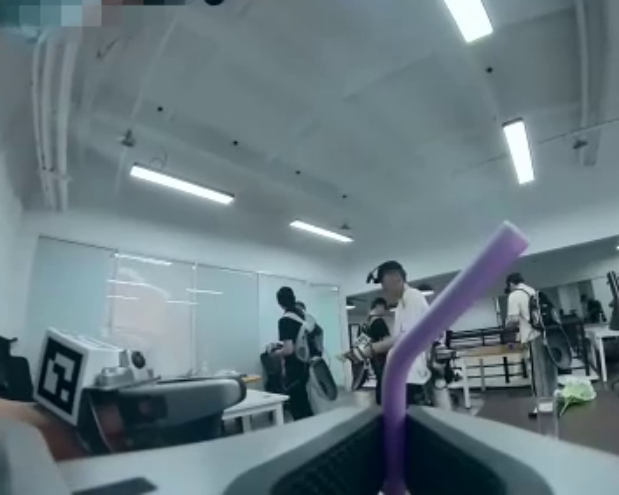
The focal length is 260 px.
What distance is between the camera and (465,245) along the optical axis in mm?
4137

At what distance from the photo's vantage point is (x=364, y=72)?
2597mm

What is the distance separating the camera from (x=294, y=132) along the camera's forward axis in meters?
3.55

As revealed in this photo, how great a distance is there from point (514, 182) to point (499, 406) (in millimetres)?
4366

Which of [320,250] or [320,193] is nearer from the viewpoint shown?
[320,193]

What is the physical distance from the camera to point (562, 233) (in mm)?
2845

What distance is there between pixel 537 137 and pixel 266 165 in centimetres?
400.3

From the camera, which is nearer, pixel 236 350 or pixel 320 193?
pixel 236 350

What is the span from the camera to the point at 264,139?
3691 millimetres

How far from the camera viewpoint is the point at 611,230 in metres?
2.23

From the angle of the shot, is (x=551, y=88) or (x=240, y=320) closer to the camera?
(x=551, y=88)

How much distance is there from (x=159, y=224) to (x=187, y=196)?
0.64 m

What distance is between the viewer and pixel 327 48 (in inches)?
94.21

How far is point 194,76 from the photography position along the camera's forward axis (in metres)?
2.75

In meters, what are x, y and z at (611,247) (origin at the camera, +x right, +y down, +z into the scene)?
(6.401, -0.267, 3.324)

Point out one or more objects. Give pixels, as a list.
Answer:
- straw (396, 490)

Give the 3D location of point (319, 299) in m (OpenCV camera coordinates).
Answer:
(0.175, 1.085, 5.530)

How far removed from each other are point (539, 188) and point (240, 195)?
5.13 m
